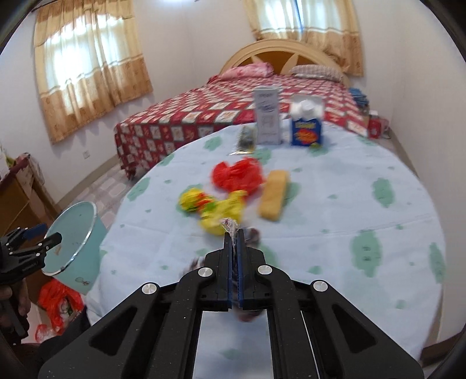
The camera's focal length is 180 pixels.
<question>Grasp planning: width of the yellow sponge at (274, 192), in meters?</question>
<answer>0.030 meters</answer>
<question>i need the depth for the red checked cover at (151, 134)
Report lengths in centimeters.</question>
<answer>96.0 centimeters</answer>
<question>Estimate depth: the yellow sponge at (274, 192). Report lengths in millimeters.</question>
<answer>238 millimeters</answer>
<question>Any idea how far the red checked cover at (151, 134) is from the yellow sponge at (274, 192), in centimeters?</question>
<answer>95.7 centimeters</answer>
